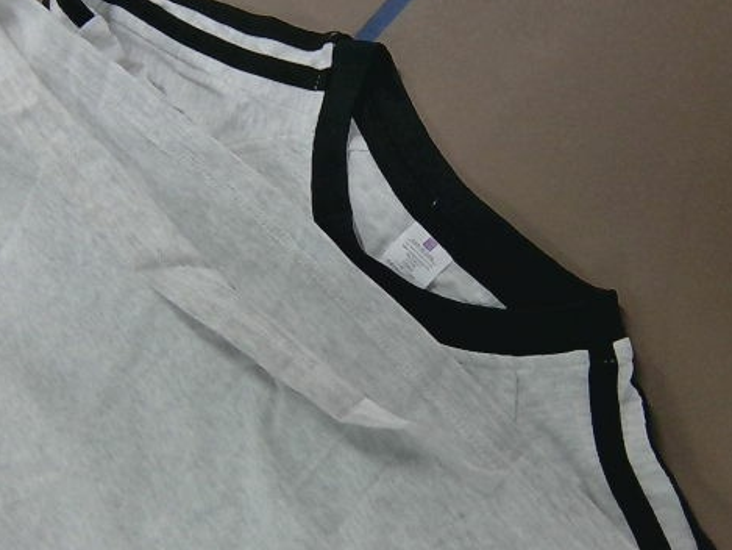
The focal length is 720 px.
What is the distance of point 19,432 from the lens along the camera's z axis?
1.345 feet

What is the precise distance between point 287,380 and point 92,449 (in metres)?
0.122

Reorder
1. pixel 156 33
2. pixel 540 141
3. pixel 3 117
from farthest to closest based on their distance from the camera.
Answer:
pixel 3 117, pixel 156 33, pixel 540 141

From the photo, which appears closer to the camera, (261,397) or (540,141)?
(540,141)

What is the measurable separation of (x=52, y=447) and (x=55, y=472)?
0.014 metres

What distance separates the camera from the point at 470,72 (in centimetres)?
33.6

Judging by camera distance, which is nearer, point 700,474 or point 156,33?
point 700,474

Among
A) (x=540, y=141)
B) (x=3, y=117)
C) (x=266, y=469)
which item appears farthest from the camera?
(x=3, y=117)

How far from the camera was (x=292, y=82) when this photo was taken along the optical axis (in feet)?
1.183

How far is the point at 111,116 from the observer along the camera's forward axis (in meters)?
0.403

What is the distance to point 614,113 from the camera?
12.32 inches

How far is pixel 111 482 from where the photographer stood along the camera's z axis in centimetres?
38.6

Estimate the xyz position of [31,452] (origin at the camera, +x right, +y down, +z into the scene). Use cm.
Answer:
(-18.6, 9.9, 40.6)

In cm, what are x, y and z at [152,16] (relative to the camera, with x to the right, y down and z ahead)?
(-11.7, -14.2, 39.3)

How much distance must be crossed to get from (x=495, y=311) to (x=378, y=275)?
2.28 inches

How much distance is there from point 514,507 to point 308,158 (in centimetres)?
18.9

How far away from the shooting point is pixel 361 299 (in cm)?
34.3

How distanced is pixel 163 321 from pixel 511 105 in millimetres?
209

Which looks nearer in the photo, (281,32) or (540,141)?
(540,141)

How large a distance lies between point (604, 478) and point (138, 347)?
242 mm

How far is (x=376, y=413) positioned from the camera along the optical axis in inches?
13.27

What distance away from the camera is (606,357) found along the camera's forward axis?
0.997ft

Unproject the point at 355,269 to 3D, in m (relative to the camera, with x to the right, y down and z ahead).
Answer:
(-0.005, -0.003, 0.345)
